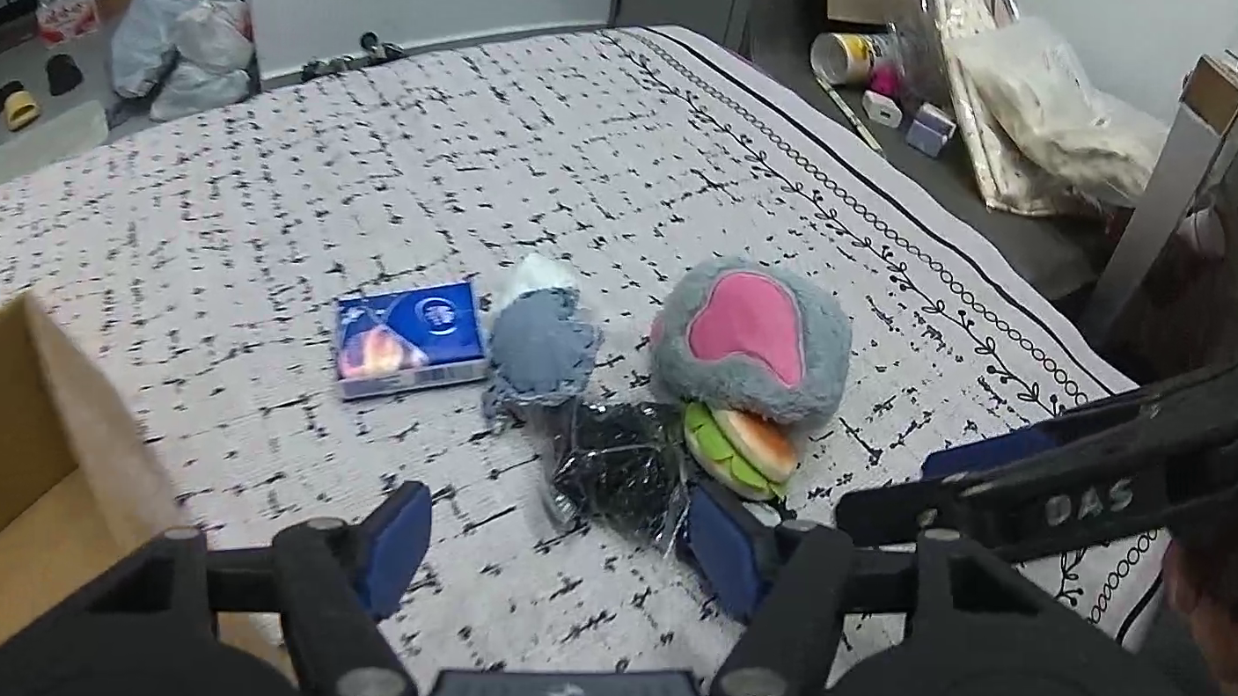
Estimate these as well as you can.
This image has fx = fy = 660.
Input: If the blue tissue pack were dragged vertically to the bottom of the photo, would the bottom-right quarter contain it?
Output: no
Input: If a curtain were drawn across the photo starting from the right edge, would the cardboard box @ (12, 475) be hidden before the centre is?
Output: no
